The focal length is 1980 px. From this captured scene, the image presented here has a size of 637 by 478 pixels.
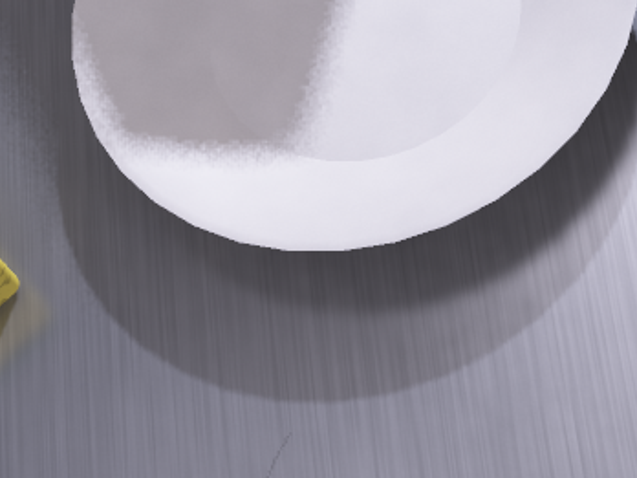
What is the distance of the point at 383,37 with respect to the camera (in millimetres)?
565

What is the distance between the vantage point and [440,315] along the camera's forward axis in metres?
0.528

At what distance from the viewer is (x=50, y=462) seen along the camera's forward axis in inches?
21.19

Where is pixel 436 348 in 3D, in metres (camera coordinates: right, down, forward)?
(0.031, 0.029, 0.524)

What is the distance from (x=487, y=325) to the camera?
52.4cm

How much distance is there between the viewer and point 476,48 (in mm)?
556

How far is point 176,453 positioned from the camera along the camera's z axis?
20.87 inches

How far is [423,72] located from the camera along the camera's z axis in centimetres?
55.7

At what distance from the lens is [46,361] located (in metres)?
0.551

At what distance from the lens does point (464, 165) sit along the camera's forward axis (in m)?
0.531
